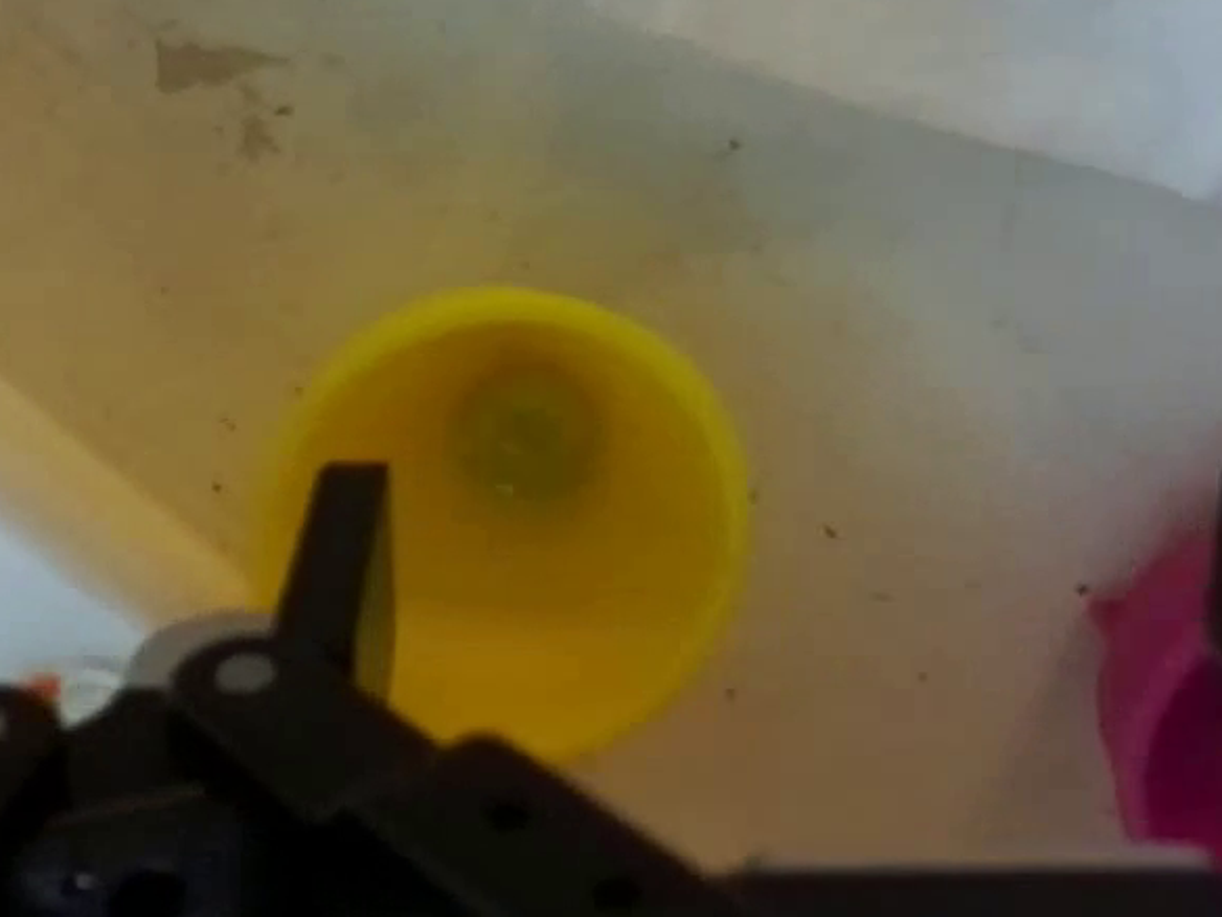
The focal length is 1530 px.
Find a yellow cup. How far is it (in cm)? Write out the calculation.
Position in the image: (536, 411)
Edge pixels: (339, 354), (694, 670)
Apparent span = sqrt((694 - 339)^2 + (670 - 354)^2) = 475 px
Actual span: about 6.1 cm
Depth = focal length * actual span / apparent span = 1530 * 6.1 / 475 = 19.6 cm
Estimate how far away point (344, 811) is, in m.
0.093
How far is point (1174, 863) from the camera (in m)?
0.098
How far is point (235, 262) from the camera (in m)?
0.204
